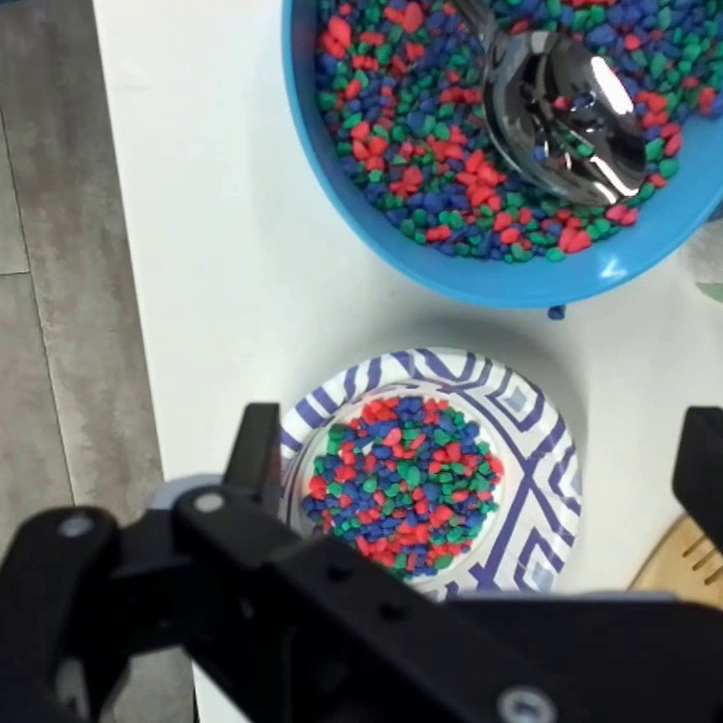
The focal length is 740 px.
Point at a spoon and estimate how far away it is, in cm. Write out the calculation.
Position in the image: (565, 115)
Edges: (485, 116), (620, 80)
Size in the image = √((620 − 485)² + (116 − 80)²) = 140 px
True size ≈ 5.0 cm
Distance = focal length × true size ÷ size in the image = 740 × 5.0 ÷ 140 = 26.4 cm
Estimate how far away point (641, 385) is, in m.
0.361
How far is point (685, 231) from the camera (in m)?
0.270
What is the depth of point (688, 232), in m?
0.270
